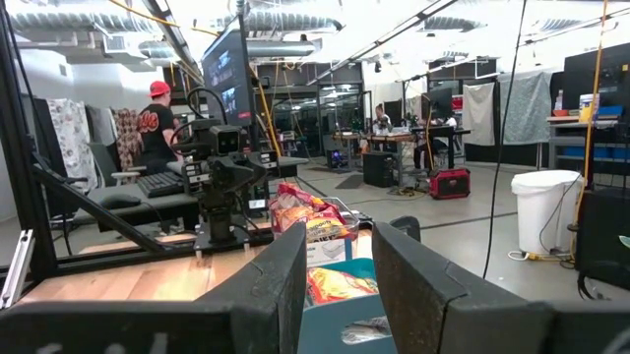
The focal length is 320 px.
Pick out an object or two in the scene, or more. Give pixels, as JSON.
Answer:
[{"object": "red cap", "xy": [158, 88]}]

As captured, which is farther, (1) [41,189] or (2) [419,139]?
(2) [419,139]

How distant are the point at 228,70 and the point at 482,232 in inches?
102.27

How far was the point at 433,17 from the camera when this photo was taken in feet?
16.023

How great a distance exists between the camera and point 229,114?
129.0 centimetres

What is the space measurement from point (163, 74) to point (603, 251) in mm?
5748

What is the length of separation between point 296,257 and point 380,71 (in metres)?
5.871

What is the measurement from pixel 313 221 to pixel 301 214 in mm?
30

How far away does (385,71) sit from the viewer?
18.194 feet

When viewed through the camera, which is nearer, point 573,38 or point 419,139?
point 419,139

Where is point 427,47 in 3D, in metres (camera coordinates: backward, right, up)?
(-5.474, 1.968, 2.269)

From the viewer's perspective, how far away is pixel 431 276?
6.8cm

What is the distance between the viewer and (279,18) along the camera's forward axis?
4451mm

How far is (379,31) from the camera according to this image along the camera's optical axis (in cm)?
533.0

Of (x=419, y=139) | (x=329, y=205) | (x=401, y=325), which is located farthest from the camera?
(x=419, y=139)

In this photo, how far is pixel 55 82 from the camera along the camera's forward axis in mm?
4577

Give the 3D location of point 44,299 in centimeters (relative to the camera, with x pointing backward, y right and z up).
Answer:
(-56.2, -47.9, -21.5)

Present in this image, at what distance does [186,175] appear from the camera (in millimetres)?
519
